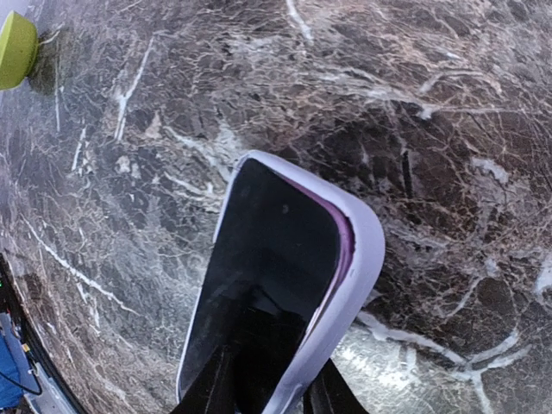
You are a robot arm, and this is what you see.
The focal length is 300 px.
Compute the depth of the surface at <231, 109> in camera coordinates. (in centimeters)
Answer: 13.1
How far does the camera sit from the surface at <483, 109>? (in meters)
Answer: 0.082
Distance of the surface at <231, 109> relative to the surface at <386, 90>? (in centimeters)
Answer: 6.9
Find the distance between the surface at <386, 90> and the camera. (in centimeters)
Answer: 9.8
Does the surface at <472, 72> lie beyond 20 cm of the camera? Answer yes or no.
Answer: No.
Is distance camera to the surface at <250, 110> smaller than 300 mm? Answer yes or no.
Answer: Yes.
